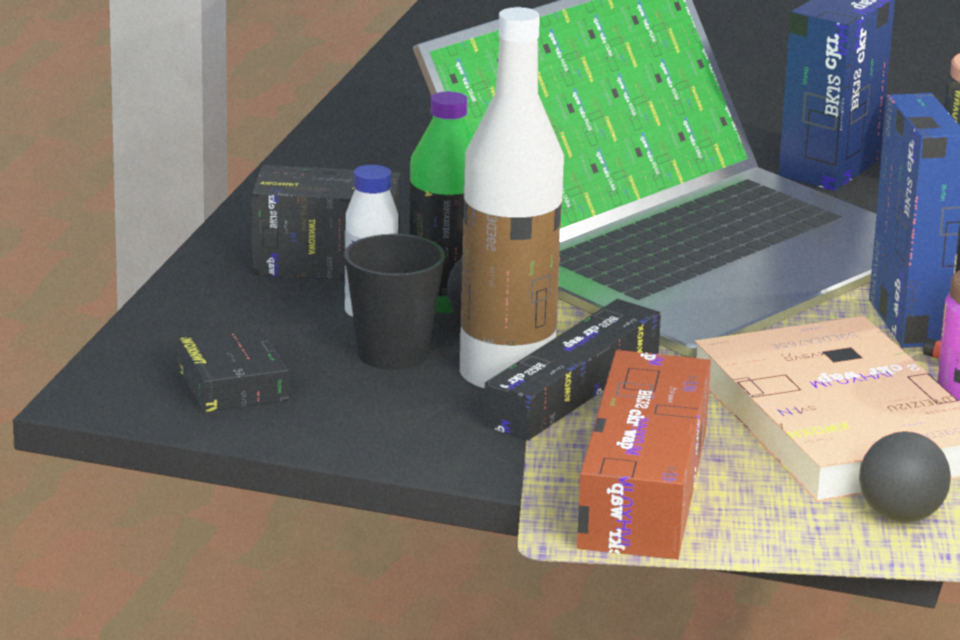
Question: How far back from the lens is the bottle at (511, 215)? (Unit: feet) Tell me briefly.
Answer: Roughly 7.8 feet.

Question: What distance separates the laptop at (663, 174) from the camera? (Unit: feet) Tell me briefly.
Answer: The laptop at (663, 174) sits about 9.0 feet away.

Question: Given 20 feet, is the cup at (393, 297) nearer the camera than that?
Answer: Yep.

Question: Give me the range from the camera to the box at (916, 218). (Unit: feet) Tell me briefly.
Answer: Roughly 8.1 feet.

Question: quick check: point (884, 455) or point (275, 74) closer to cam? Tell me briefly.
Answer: Point (884, 455) sits closer.

